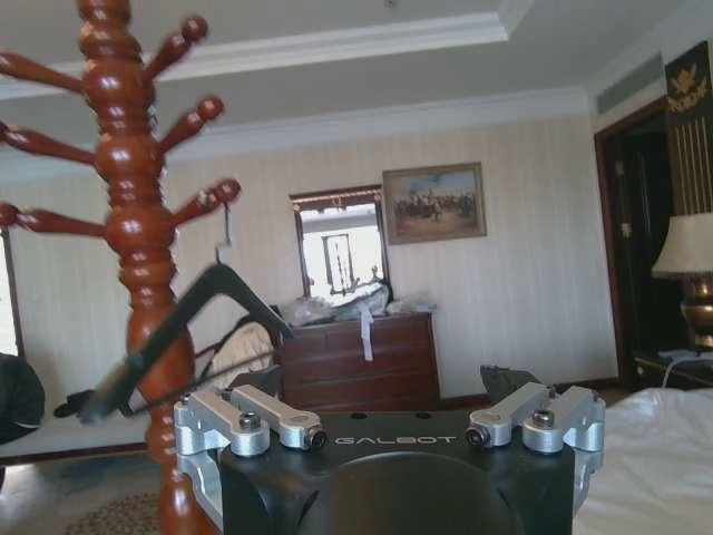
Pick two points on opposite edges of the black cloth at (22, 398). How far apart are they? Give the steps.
True span ≈ 43.4 cm
Opposite edges: (22, 359), (22, 424)
Span in the image = 424 - 359 = 65 px
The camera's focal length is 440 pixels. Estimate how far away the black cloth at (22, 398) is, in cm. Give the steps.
Depth = focal length × true span / span in the image = 440 × 43.4 / 65 = 293.8 cm
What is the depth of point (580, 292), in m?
3.66
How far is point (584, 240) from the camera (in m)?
3.66
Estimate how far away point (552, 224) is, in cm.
365.3
